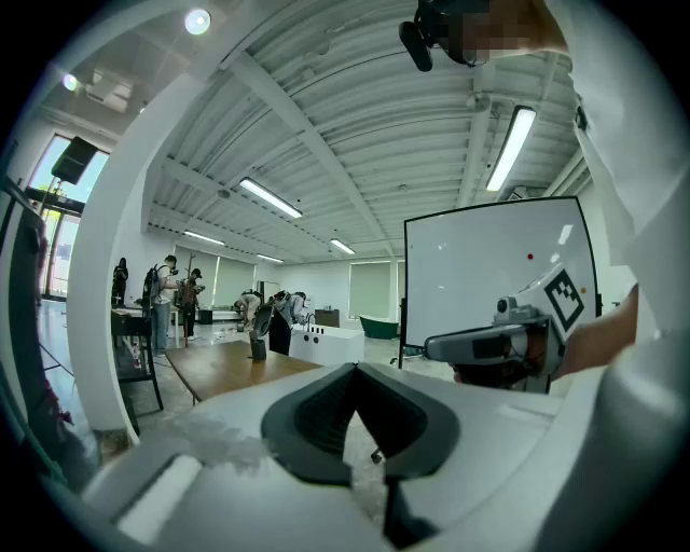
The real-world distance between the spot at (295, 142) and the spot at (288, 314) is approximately 7.5 ft.
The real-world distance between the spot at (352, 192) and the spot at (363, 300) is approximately 10.9 ft.
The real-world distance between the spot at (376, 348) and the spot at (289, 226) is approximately 11.5 ft.
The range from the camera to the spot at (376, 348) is 11.7 ft.
